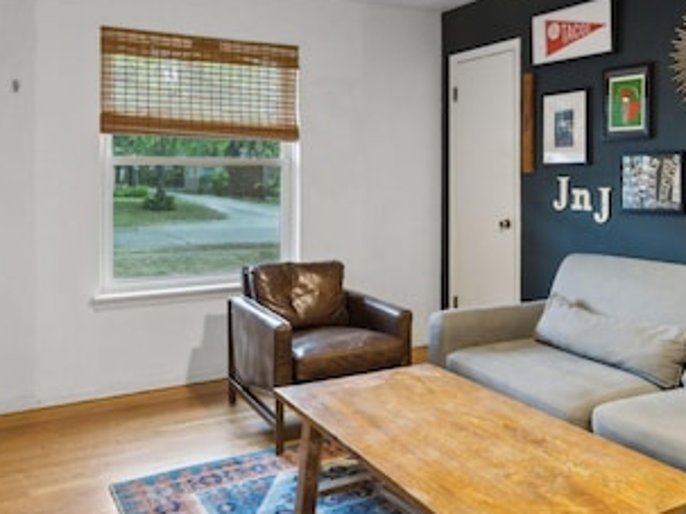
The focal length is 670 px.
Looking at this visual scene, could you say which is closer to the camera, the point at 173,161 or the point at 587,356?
the point at 587,356

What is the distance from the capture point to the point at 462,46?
4.58 meters

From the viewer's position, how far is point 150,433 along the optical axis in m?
3.44

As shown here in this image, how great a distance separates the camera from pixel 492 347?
132 inches

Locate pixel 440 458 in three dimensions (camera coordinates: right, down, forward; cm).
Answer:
(28, 57, 200)

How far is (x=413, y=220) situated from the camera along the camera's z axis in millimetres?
4837

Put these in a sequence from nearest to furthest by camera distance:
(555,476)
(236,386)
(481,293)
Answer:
1. (555,476)
2. (236,386)
3. (481,293)

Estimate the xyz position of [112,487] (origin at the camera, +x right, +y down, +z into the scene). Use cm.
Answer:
(-93, 91, 287)

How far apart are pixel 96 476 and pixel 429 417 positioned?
60.7 inches

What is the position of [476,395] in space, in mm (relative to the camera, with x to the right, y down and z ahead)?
(495, 495, 2512)

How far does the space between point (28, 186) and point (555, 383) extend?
9.32 feet

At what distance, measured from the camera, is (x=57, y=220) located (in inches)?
147

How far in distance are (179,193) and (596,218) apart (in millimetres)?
2459

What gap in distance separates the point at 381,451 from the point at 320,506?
0.76 m

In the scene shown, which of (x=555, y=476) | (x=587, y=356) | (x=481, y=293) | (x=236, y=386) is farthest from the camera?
(x=481, y=293)

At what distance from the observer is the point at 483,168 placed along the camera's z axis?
4478 millimetres

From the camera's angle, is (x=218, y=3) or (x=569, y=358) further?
(x=218, y=3)

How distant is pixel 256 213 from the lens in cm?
441

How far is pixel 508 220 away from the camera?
4.30 m

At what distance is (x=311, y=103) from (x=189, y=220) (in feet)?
3.58

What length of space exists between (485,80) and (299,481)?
2941mm

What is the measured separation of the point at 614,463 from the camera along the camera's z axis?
1.93 metres

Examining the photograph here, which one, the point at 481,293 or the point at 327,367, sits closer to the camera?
the point at 327,367
